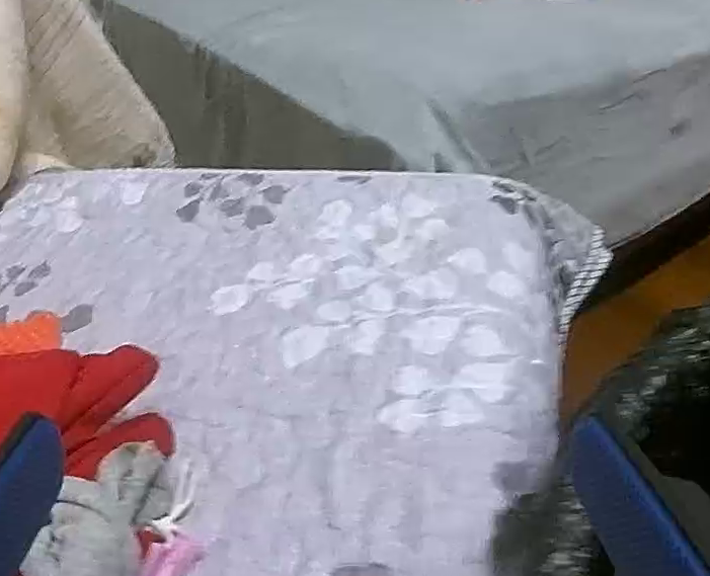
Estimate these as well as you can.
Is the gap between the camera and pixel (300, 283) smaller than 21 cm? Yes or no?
no

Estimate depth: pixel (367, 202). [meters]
Along the camera's viewing axis, pixel (367, 202) is 0.422 m out.

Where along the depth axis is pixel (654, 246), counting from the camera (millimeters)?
Seen from the camera, pixel (654, 246) lies at a depth of 1107 mm.

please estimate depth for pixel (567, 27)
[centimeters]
Pixel (567, 27) appears at a camera distance of 87.5 cm.

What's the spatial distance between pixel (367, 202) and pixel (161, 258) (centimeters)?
distance from pixel (367, 202) to pixel (161, 258) is roughly 14.4 cm

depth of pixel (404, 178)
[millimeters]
Pixel (404, 178) appears at a camera distance of 439 mm.

